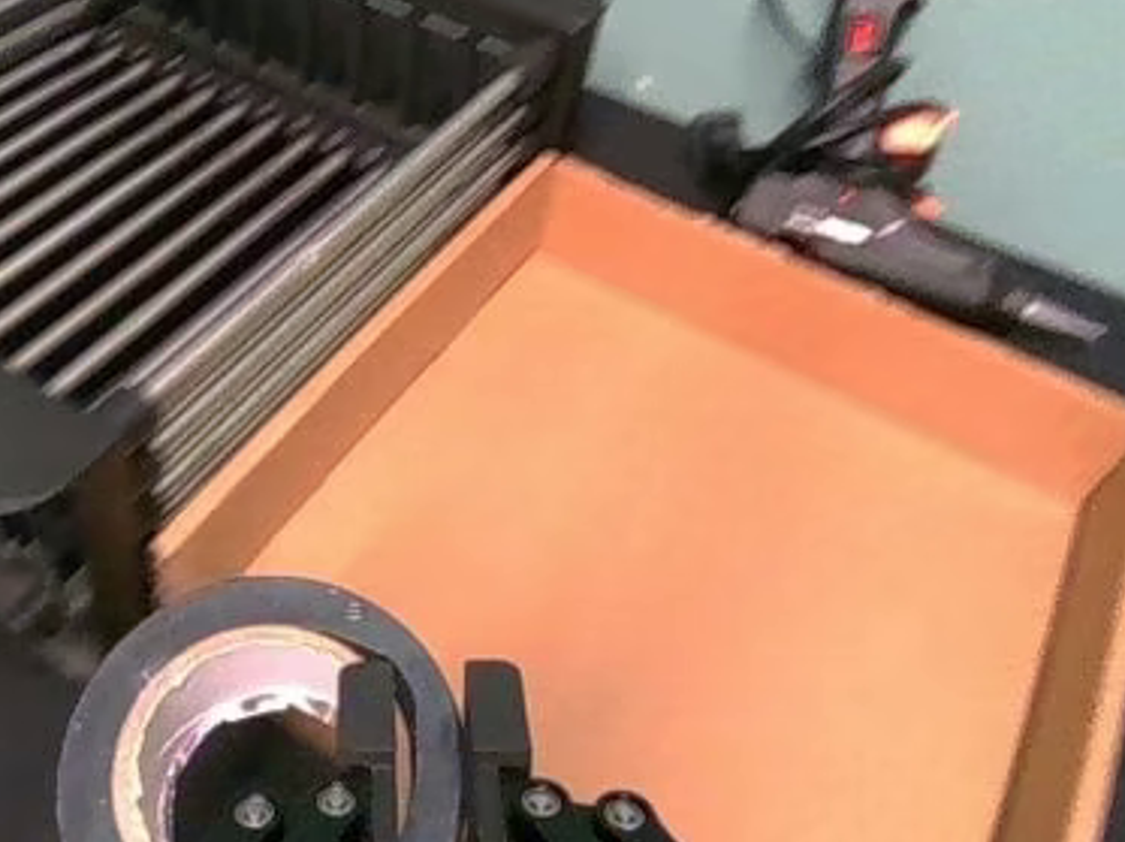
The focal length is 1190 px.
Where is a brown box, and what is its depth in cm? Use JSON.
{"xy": [806, 550], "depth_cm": 33.6}
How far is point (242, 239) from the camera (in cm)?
39.5
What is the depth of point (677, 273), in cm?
39.3
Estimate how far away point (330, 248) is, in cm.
30.0
